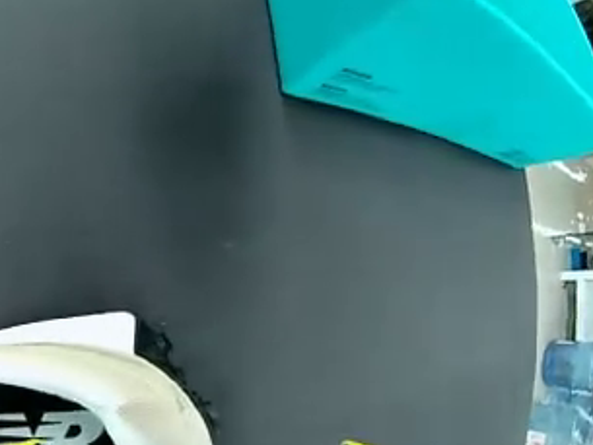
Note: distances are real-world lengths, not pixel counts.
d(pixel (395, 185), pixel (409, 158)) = 0.03 metres
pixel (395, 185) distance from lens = 0.29 metres
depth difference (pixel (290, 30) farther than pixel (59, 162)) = 0.07 metres
